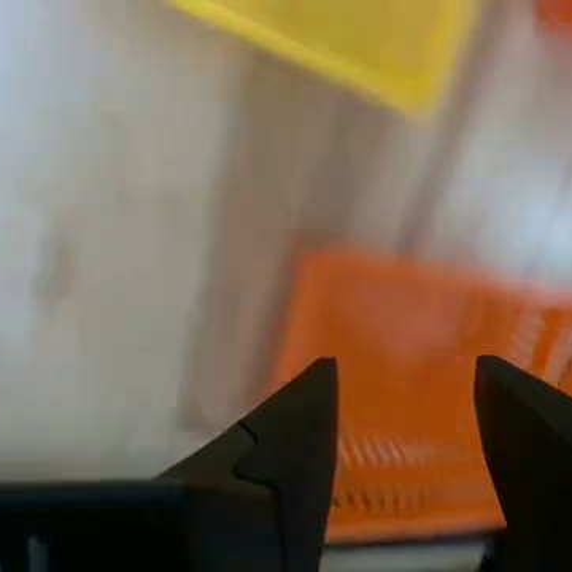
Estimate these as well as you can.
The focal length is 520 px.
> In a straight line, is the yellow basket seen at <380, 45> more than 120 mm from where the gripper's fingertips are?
yes
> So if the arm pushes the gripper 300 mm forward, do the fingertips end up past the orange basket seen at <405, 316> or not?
yes
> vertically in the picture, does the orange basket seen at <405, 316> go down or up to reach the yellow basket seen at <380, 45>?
up
